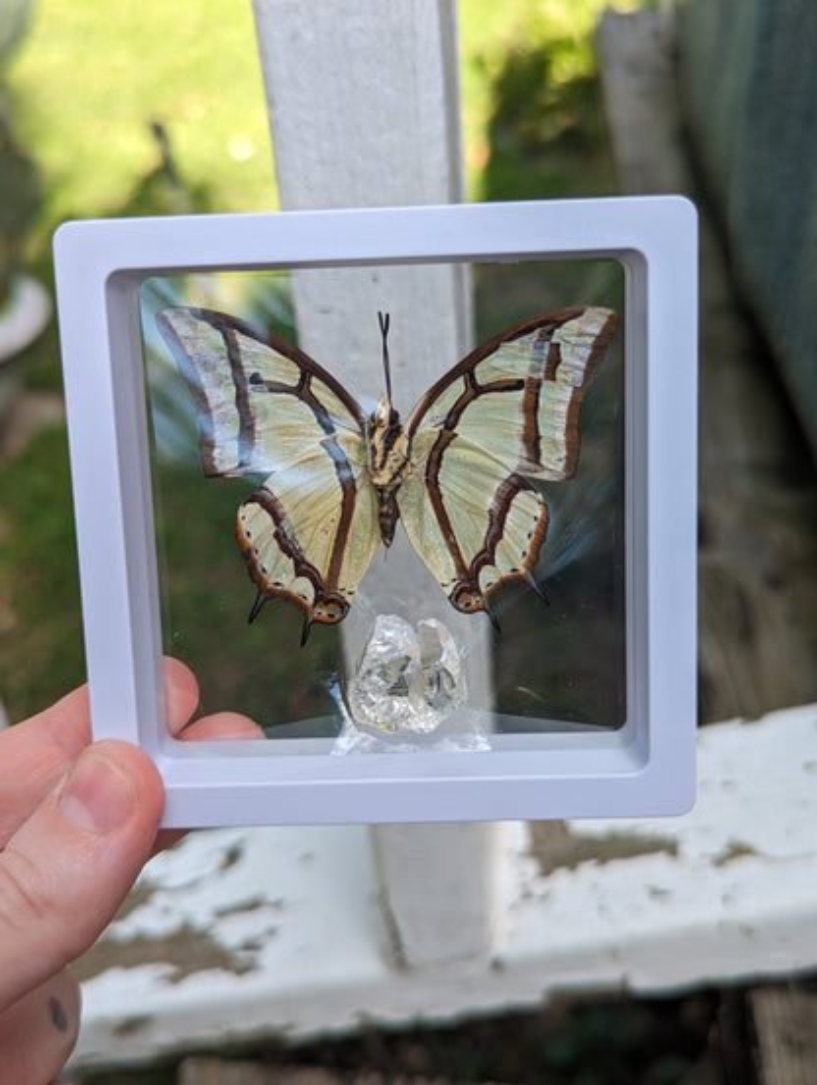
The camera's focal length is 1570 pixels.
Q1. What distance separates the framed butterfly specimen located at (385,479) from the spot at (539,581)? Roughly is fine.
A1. Straight line: 0.03 m.

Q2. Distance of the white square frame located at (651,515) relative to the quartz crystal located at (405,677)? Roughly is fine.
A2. Best guess: 0.05 m.

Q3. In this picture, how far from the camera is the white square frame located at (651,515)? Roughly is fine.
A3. That's 0.26 m.

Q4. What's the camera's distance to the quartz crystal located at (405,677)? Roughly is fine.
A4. Approximately 0.28 m.

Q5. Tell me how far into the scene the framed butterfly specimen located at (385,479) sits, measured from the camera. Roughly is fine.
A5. Its depth is about 0.27 m.

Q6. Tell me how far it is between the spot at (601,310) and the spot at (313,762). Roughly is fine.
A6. About 0.09 m.

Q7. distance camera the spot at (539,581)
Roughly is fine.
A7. Around 0.28 m.

